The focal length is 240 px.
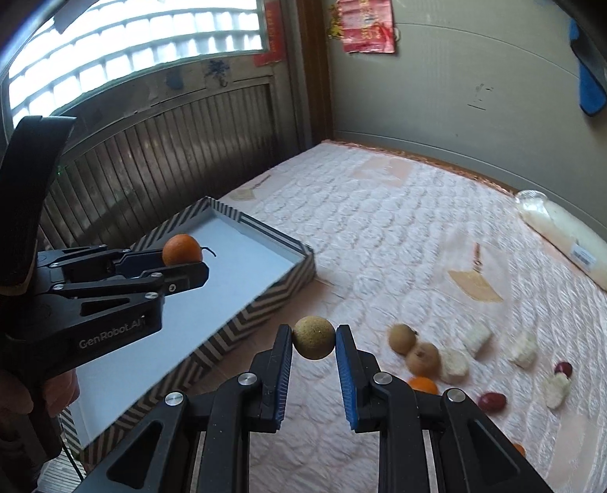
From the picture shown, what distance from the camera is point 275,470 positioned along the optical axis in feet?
0.379

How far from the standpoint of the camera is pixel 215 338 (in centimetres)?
17.4

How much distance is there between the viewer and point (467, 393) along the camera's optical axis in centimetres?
13.8

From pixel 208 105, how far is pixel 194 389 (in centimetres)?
53.8

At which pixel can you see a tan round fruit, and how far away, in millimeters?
(314,337), 112 millimeters

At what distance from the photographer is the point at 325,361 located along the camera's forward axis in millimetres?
183

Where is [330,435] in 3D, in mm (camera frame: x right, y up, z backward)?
(19, -135, -135)

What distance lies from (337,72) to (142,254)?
793 millimetres

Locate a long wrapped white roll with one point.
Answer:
(562, 228)

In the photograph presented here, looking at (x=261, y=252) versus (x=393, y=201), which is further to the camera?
(x=393, y=201)

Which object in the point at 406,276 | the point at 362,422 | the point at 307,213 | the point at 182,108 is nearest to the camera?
the point at 362,422

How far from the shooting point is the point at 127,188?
0.364m

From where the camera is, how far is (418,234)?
296mm

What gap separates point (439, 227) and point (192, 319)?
0.335 m

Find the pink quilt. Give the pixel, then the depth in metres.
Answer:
(386, 228), 0.310 metres

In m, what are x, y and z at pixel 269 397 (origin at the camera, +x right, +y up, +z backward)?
(-0.012, -0.049, -0.068)

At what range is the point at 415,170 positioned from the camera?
0.450 m

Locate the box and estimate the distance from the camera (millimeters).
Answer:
[264,307], 206 millimeters

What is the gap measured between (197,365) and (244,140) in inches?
21.79

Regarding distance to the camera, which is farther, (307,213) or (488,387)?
(307,213)

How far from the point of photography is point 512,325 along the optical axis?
173 mm
